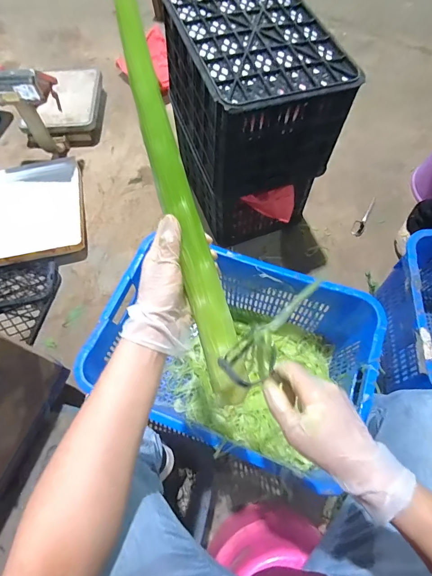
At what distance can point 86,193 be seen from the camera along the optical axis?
1248 millimetres

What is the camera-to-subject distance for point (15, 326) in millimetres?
1036

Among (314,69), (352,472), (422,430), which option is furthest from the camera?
(314,69)

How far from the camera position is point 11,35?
1.595m

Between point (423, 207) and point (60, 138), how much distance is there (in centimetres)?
129.7

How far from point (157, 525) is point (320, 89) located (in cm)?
78.3

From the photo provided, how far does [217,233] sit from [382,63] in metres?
0.943

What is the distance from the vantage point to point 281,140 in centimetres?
76.7

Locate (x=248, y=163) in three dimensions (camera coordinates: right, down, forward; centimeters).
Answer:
(7.7, -29.3, 78.8)

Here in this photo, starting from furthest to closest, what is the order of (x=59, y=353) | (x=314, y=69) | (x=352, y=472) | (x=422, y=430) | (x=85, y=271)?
(x=85, y=271) > (x=59, y=353) > (x=314, y=69) > (x=422, y=430) > (x=352, y=472)

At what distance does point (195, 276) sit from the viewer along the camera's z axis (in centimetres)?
37.3

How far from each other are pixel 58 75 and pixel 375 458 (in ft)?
5.351

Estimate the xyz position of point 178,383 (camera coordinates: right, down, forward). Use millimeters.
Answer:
(-107, 271, 954)

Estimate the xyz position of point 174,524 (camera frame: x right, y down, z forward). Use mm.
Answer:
(-49, 278, 395)

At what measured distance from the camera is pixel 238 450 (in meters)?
0.638

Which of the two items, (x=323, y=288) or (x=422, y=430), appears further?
(x=323, y=288)

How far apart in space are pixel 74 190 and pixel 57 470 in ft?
3.646

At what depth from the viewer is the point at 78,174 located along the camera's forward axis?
48.86 inches

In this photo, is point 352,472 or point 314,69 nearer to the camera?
point 352,472

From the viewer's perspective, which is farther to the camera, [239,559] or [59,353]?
[59,353]

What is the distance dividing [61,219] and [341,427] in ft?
3.594

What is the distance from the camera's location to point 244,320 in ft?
3.259

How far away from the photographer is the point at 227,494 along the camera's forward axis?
84.5cm
